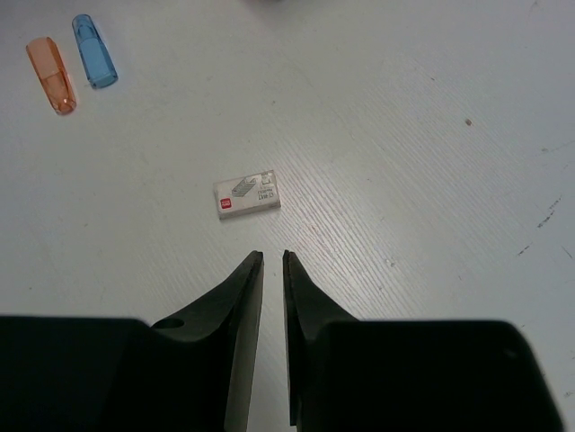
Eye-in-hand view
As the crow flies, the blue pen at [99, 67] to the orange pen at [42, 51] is 6 centimeters.
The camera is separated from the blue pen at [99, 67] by 34 centimeters.
